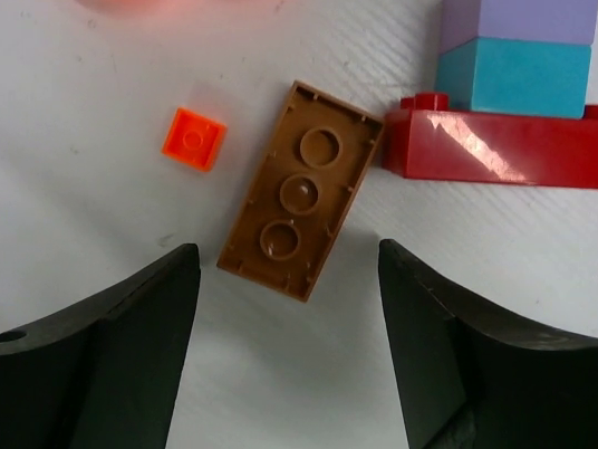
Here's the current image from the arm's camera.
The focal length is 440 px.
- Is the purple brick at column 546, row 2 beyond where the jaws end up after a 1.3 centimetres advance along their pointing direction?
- yes
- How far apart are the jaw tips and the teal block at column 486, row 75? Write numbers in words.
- eight centimetres
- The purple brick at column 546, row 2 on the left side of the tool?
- no
